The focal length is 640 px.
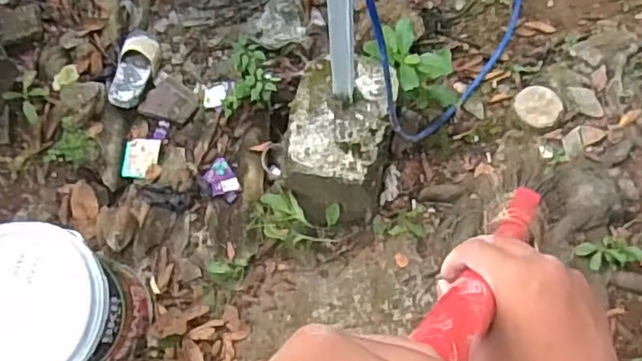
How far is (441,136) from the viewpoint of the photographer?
5.243ft

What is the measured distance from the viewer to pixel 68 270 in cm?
118.8

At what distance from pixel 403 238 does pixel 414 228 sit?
0.037 m

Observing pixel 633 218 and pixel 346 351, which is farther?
pixel 633 218

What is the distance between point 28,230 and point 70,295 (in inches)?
6.90

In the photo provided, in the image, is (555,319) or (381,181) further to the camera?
(381,181)

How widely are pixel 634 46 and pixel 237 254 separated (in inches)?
42.29

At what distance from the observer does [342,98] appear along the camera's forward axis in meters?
1.367

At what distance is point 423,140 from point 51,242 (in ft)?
2.890

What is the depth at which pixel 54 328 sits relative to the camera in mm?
1167

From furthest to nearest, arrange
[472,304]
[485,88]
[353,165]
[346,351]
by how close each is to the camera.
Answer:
[485,88] > [353,165] > [472,304] > [346,351]

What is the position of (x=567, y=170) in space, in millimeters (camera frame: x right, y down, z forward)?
(546, -22, 1422)

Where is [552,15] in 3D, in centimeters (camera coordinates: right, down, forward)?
(62.6, -44.6, 173.6)

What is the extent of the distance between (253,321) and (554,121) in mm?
837

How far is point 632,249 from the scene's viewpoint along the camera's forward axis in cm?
133.0

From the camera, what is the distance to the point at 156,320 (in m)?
1.506

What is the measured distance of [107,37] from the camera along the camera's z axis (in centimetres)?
174.2

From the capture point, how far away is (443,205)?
1.541m

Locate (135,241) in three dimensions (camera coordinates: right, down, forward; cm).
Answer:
(-45.8, 15.1, 159.2)

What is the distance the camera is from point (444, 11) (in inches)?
68.04

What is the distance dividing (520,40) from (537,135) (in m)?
0.333

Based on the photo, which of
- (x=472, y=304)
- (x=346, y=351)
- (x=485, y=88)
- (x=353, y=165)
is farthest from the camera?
(x=485, y=88)

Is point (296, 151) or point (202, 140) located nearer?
point (296, 151)
